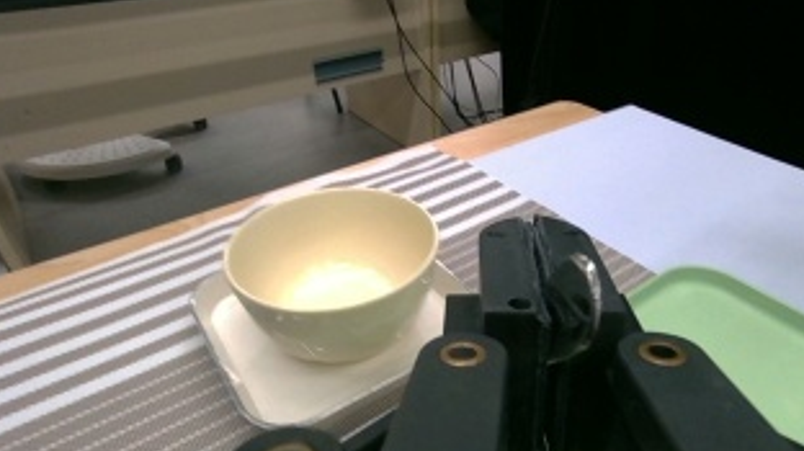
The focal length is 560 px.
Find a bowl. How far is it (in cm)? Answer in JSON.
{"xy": [331, 253], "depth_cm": 37.0}
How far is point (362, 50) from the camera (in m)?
1.567
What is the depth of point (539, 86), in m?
1.586
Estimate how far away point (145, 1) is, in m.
1.207
